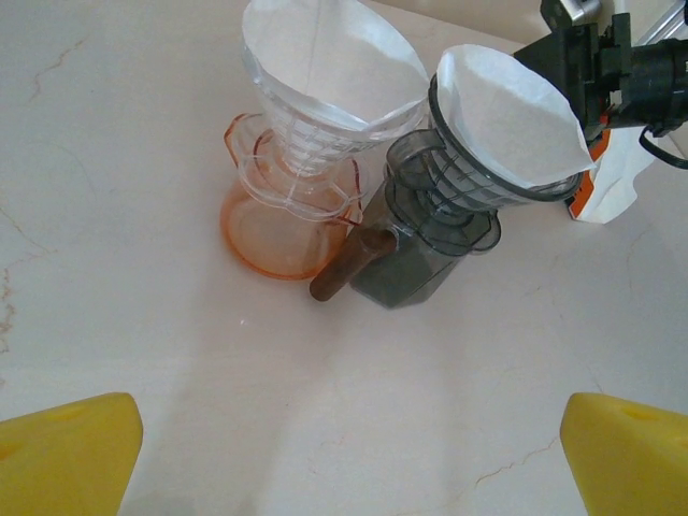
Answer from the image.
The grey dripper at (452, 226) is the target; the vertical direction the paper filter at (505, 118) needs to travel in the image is down.
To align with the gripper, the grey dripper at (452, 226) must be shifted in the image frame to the left.
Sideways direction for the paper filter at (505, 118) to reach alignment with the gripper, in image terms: left.
